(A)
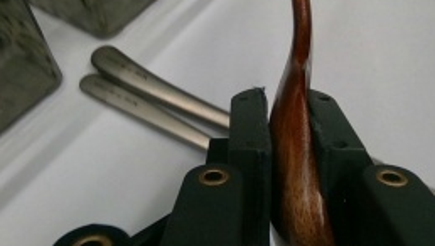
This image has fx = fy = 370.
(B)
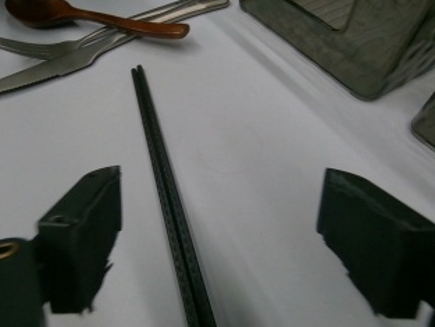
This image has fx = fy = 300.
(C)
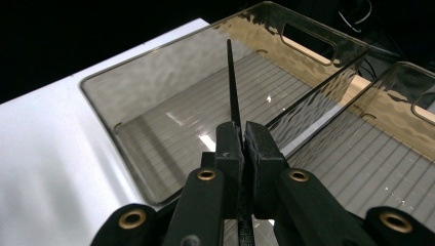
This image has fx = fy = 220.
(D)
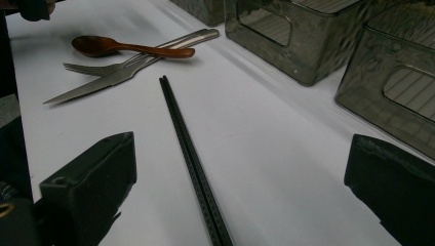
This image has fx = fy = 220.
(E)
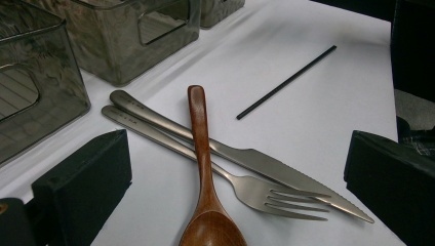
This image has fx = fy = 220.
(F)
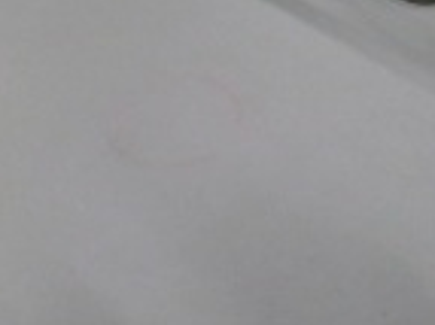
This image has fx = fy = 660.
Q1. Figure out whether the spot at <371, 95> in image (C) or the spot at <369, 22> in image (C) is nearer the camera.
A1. The spot at <371, 95> in image (C) is nearer.

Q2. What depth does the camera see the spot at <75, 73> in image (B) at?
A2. It's 8.8 inches away.

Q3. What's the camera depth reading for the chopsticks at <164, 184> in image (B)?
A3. It's roughly 6.6 inches from the lens.

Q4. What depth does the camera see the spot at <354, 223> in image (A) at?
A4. Maybe 2.9 inches.

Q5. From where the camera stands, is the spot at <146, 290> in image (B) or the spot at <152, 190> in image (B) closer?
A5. It's the spot at <146, 290> in image (B).

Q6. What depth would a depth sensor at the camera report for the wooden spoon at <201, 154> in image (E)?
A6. About 6.6 inches from the camera.

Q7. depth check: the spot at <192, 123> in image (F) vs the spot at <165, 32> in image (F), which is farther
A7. The spot at <165, 32> in image (F), by depth.

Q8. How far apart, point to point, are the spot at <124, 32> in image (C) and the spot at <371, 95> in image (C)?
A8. It's about 18.8 inches.

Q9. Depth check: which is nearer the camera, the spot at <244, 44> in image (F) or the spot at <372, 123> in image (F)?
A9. Closer: the spot at <372, 123> in image (F)

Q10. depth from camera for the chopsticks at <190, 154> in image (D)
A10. 7.4 inches or so.

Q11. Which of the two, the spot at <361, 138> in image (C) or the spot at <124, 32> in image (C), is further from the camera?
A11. The spot at <124, 32> in image (C), I'd say.

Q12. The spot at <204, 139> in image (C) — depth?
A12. Close to 10.1 inches.

